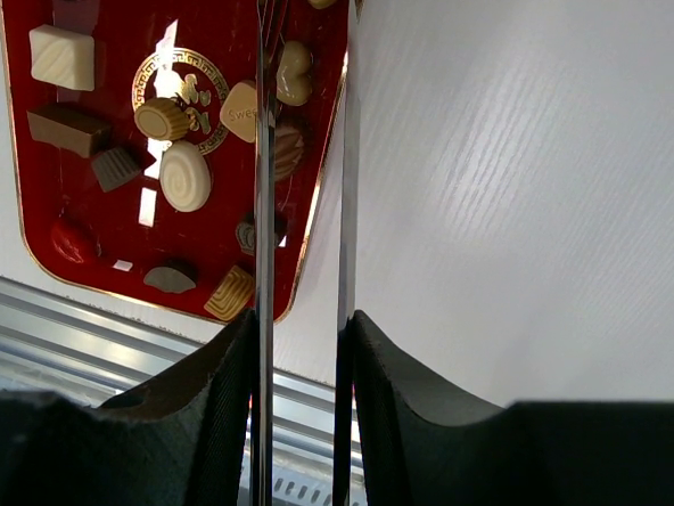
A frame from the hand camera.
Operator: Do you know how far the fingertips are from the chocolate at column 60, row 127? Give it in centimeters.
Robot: 17 centimeters
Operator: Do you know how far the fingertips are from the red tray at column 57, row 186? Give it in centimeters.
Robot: 20 centimeters
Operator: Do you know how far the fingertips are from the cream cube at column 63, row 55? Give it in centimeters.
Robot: 18 centimeters
